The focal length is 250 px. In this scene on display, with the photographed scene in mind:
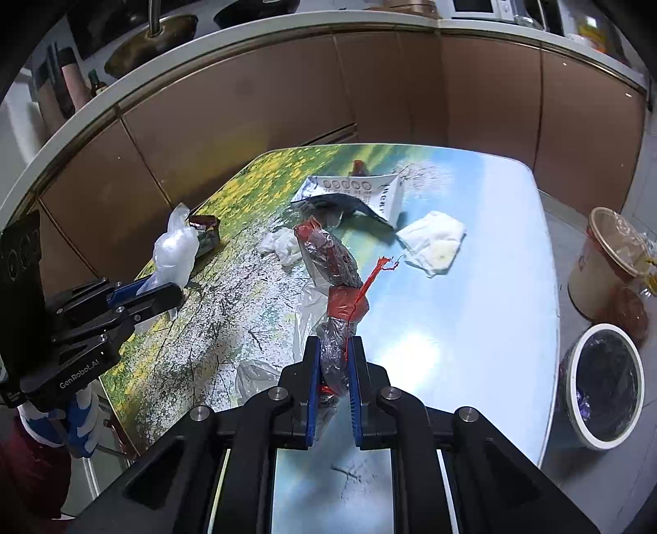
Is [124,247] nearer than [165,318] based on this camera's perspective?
No

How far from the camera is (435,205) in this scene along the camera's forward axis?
0.921 ft

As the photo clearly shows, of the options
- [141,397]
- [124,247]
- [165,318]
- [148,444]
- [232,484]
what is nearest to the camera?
[232,484]

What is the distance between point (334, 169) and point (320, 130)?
32.3 centimetres

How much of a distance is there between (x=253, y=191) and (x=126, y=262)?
368mm

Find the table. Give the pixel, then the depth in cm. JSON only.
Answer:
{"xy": [492, 267], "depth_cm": 20.7}

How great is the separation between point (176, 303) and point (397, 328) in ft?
0.558

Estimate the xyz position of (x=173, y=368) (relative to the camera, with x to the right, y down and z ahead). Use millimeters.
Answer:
(-171, 94, 219)

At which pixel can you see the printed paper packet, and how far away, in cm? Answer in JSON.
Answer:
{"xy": [357, 193], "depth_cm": 27.2}

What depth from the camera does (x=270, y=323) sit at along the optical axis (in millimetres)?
229

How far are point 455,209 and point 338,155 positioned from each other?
257 mm

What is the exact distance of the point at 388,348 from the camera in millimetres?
187

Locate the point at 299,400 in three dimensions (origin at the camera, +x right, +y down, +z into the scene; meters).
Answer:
(-0.011, 0.039, 0.076)

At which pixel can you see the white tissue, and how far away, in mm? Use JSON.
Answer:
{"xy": [435, 242], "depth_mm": 230}

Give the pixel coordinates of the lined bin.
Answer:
[601,386]

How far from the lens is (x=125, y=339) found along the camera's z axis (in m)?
0.118

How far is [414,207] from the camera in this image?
28.7 centimetres

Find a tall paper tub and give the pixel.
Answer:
[603, 263]

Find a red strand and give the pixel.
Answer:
(375,273)

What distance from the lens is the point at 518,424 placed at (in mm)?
120

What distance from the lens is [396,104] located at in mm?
717

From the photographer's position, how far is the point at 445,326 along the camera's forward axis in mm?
186

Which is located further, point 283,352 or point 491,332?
point 283,352
